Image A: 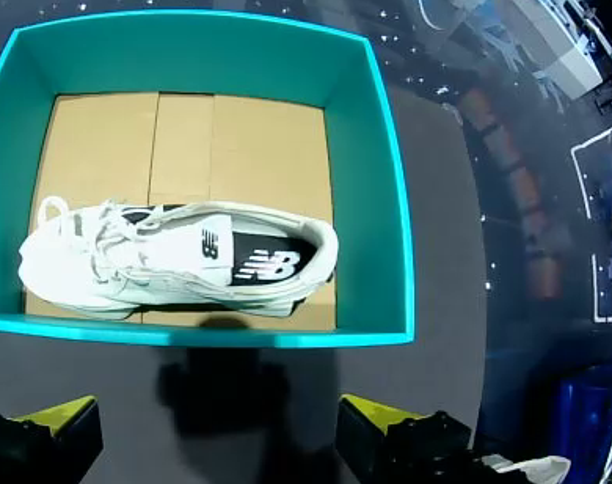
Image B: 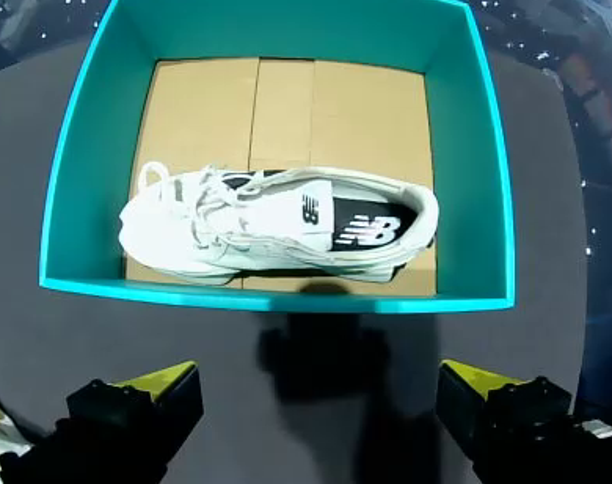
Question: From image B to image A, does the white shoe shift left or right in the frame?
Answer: left

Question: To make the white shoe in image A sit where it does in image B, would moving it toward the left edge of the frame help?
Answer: no

